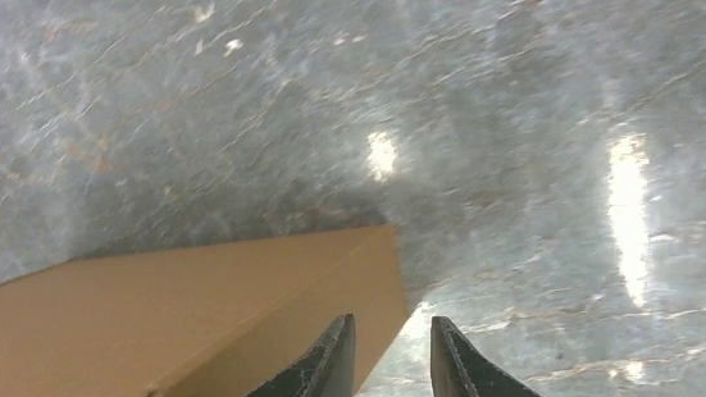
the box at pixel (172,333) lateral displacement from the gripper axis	left: 2.8 inches
